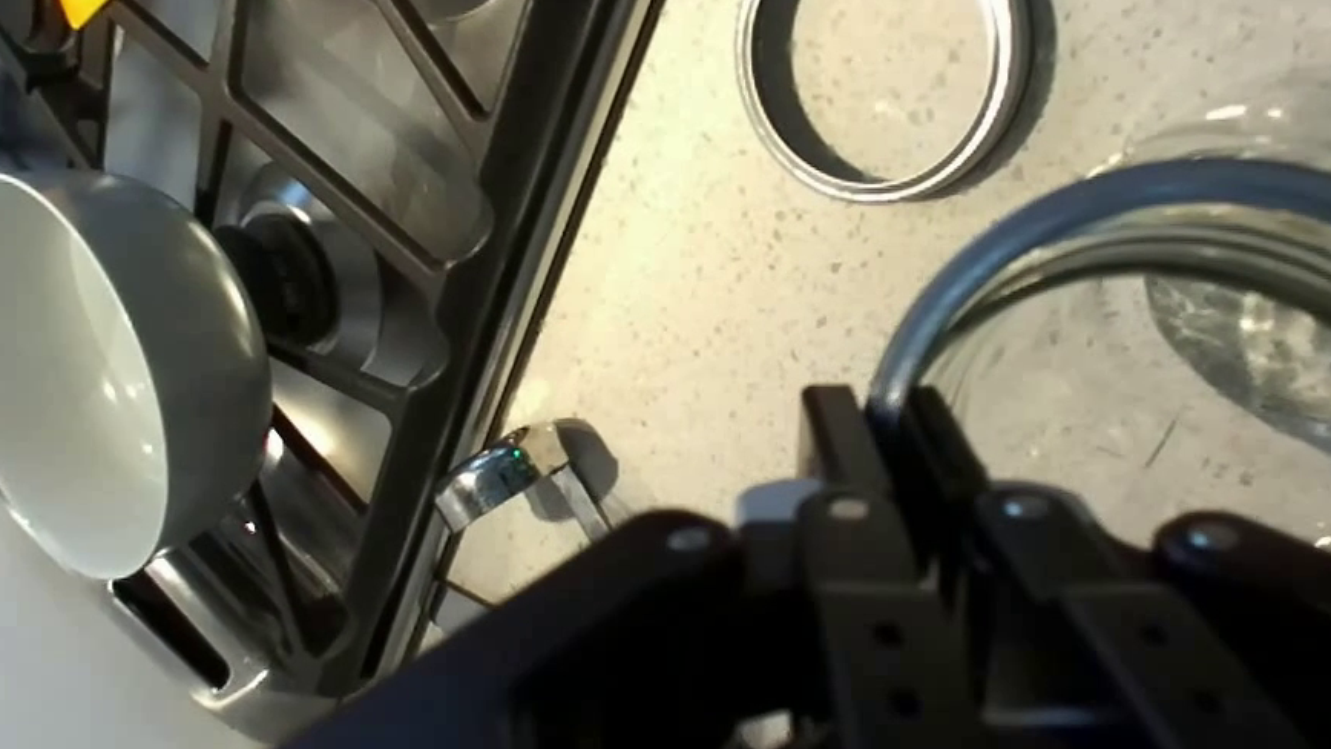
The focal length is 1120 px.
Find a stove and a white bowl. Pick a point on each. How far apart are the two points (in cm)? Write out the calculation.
Stove: at (351, 72), depth ≈ 51.6 cm
White bowl: at (51, 349), depth ≈ 53.4 cm
Offset across the image ≈ 19.5 cm
Depth offset = 53.4 − 51.6 = 1.8 cm
Straight-line distance = √(offset across the image² + depth offset²) = √(19.5² + 1.8²) = 19.6 cm
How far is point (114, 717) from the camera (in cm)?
59.0
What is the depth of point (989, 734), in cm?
8.6
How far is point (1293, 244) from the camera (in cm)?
17.4
